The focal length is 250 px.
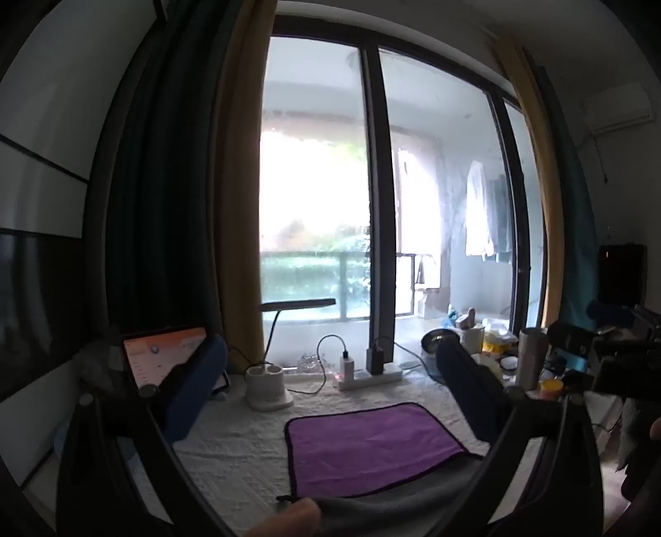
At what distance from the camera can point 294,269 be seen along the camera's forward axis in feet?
2.586

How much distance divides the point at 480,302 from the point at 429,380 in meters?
0.635

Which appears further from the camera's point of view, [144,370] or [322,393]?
[322,393]

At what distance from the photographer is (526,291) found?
3.358 feet

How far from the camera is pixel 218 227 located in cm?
58.0

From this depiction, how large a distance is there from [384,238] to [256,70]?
66.8cm

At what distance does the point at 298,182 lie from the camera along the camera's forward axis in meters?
0.777

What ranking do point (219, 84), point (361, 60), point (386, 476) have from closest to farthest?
1. point (386, 476)
2. point (219, 84)
3. point (361, 60)

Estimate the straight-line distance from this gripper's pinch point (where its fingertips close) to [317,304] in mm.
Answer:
334

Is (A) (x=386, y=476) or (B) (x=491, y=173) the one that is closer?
(A) (x=386, y=476)

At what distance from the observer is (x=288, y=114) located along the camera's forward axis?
0.755 meters

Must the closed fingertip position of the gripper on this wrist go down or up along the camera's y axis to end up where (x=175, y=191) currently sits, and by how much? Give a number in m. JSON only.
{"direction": "up", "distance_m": 0.226}

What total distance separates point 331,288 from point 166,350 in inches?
21.11

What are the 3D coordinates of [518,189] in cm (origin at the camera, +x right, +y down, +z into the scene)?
(101.2, -41.5, 102.0)

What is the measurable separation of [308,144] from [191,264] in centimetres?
53.9

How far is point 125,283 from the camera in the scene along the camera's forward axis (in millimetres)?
492

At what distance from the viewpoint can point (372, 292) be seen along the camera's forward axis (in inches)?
33.75

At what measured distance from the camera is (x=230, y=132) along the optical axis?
55.6 centimetres

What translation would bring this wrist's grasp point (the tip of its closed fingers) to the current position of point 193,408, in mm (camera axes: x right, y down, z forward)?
(-50, 17, -57)

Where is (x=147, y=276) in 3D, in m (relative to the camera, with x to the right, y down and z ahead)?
(-0.460, 0.021, 0.525)

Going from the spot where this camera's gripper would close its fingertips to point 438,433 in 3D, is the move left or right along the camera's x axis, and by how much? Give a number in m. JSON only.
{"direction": "right", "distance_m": 0.211}

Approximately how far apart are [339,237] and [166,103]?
2.250 feet

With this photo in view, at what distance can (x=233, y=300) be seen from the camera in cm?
61.5

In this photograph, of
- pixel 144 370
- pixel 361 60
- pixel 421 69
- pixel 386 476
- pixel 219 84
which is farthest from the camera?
pixel 421 69

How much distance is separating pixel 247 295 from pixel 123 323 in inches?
14.04

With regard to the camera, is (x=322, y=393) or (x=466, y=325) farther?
(x=466, y=325)

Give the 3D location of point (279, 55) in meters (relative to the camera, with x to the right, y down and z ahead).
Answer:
(-0.192, -0.839, 0.725)
